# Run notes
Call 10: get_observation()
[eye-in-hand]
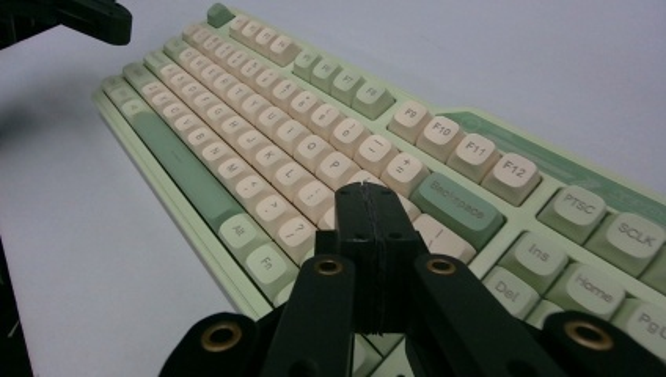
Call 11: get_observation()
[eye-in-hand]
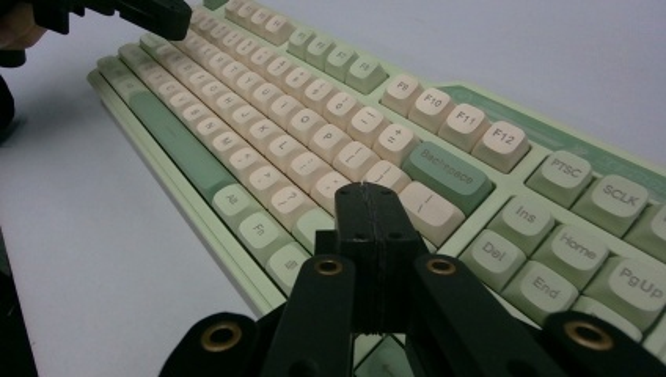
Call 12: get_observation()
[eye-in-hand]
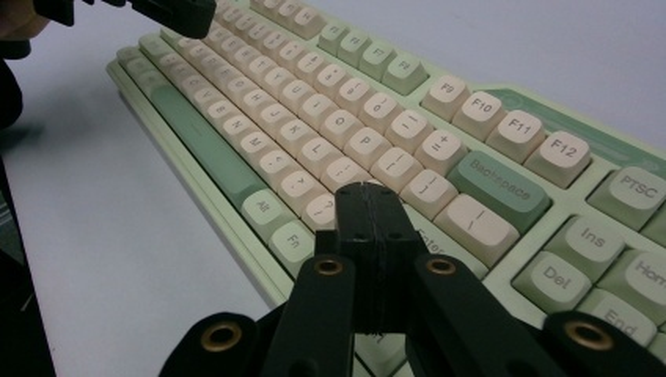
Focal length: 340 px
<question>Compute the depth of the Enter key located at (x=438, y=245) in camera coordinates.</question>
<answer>0.127 meters.</answer>
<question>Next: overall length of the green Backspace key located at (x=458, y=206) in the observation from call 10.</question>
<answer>0.036 meters.</answer>
